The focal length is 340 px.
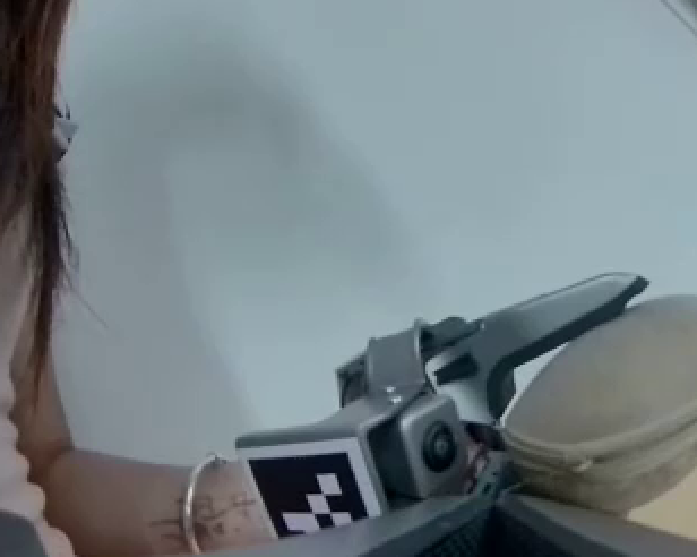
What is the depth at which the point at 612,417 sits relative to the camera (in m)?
0.077

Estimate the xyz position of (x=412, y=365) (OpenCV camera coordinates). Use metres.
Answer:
(0.026, 0.037, 0.142)

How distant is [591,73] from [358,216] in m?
0.603

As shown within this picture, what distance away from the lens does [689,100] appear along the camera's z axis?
27.09 inches

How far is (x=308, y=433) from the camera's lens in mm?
108

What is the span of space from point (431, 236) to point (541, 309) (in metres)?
0.270

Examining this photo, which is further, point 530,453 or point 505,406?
point 505,406

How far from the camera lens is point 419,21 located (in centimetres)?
44.1

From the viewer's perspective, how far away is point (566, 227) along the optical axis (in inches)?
17.54

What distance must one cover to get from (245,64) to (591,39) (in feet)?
2.333

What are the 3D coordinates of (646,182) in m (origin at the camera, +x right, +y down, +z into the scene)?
(0.597, -0.234, 0.531)

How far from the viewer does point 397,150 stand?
0.400 m

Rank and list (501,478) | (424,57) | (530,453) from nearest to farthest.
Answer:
(530,453)
(501,478)
(424,57)

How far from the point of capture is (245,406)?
1.058ft

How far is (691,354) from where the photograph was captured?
0.246 ft

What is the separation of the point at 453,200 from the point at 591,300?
309mm

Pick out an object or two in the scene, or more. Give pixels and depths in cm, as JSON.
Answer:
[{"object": "case", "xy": [643, 376], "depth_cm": 7.9}]

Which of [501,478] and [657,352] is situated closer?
[657,352]
